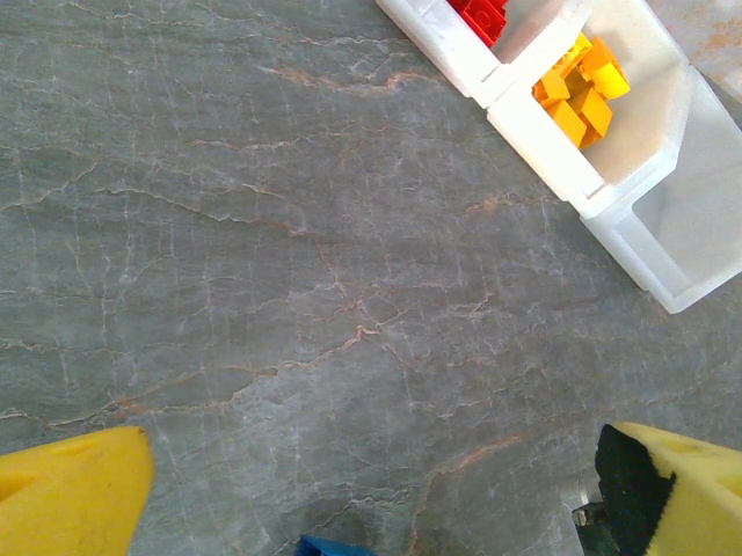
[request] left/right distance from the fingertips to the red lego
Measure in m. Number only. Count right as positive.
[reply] 0.078
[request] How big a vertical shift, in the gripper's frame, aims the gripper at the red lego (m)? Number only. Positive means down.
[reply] -0.098
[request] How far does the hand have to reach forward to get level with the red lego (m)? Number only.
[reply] 0.304
